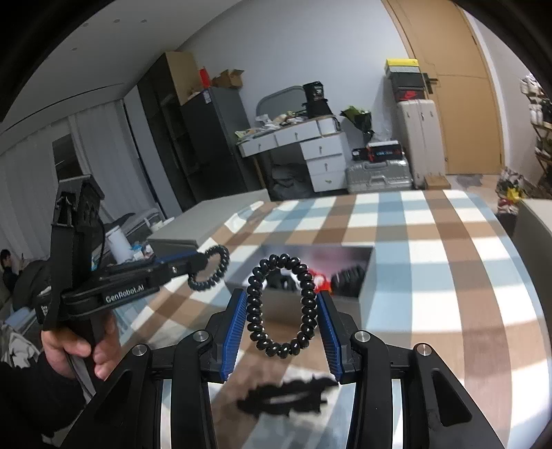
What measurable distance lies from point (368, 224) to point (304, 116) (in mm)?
1602

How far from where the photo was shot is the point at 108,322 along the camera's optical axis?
130mm

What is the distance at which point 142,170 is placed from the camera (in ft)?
8.82

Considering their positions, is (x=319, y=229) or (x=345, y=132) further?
(x=345, y=132)

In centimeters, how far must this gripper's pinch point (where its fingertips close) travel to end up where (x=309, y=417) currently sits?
13.3

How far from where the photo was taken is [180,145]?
225.9 centimetres

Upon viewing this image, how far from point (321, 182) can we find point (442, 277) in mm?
1667

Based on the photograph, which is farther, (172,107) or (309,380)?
(172,107)

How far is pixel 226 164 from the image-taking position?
2053mm

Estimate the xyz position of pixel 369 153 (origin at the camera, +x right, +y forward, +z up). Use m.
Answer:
(0.601, 1.287, 0.589)

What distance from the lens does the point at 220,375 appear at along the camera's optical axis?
0.06m

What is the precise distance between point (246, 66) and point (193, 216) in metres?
2.11

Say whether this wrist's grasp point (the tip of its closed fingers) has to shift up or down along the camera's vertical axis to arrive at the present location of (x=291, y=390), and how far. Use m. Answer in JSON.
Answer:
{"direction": "down", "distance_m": 0.117}

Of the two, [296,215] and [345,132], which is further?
[345,132]

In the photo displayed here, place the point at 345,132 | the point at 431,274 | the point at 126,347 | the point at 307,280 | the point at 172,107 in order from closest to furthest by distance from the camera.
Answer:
the point at 307,280
the point at 431,274
the point at 126,347
the point at 345,132
the point at 172,107

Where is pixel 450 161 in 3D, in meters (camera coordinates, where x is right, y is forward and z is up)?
(1.665, 1.496, 0.773)

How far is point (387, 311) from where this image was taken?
0.751ft

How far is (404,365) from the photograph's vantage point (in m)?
0.06

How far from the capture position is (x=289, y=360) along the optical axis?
214 millimetres

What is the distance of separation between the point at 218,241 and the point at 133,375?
21.00 inches

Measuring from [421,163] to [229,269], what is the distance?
5.117 feet

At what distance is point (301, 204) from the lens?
0.65 m

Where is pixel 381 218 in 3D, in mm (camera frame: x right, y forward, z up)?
(217, 427, 46)

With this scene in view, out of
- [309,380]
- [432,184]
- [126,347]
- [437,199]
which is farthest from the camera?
[432,184]

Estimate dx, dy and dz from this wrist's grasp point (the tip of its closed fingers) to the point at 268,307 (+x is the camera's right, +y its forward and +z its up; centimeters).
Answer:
(-1.8, 13.0, -4.8)

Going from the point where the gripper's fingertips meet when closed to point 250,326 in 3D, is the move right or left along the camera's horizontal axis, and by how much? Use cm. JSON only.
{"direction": "left", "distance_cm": 1.8}

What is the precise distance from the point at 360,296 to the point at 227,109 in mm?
2272
